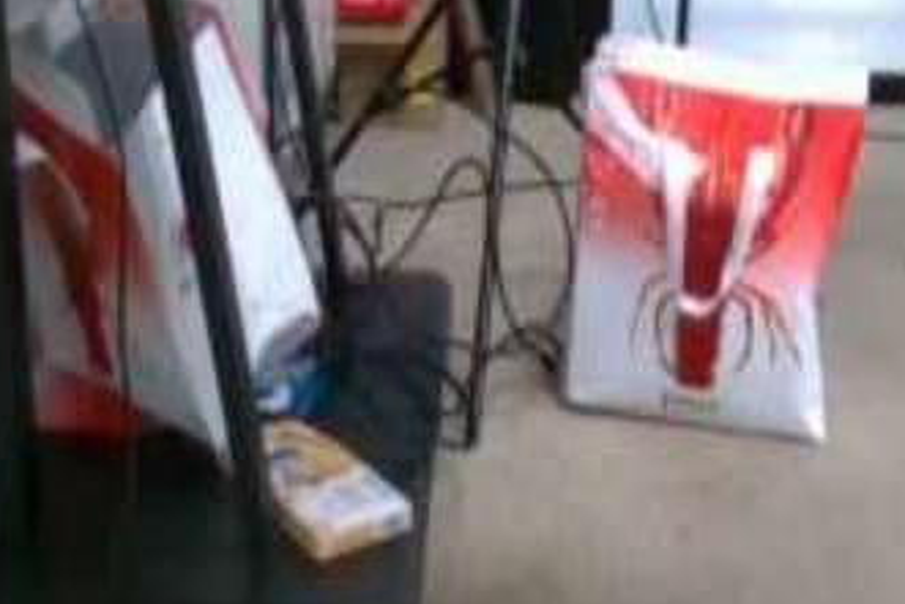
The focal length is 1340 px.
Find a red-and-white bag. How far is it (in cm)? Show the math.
Position in the image: (720, 157)
Edge pixels: (583, 222), (827, 253)
Size in pixels = sqrt((827 - 583)**2 + (253 - 222)**2) = 246 px
Real size ~ 25.5 cm
Depth = focal length * real size / size in pixels = 1340 * 25.5 / 246 = 138.9 cm
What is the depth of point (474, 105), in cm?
270.1
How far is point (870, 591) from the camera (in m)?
1.198
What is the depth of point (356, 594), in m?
1.032
